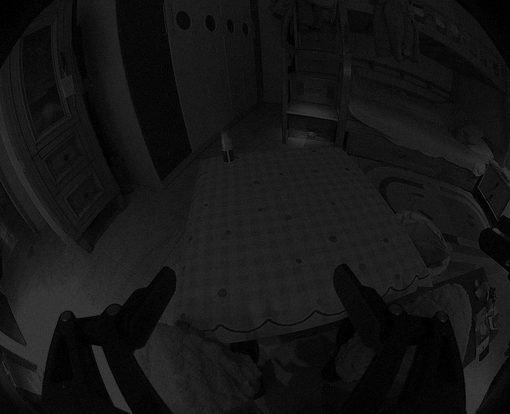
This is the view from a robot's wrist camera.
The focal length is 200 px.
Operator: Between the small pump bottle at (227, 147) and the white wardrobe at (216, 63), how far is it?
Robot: 138.1 centimetres
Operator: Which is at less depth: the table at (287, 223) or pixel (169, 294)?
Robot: pixel (169, 294)
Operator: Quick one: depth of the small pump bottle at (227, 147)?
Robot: 51.6 centimetres
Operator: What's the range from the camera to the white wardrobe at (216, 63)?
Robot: 129.7 centimetres
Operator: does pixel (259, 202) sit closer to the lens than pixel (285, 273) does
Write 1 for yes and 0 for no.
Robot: 0
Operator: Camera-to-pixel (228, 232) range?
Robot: 36.7 centimetres
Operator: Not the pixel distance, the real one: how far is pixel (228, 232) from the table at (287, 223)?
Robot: 11.4 centimetres
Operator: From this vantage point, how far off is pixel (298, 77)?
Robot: 135.4 centimetres
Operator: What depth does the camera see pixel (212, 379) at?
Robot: 19.4 centimetres
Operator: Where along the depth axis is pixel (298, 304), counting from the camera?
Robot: 26.1 centimetres
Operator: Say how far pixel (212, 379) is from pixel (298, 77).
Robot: 187.9 centimetres
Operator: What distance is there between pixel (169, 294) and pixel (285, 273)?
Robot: 23.2 centimetres
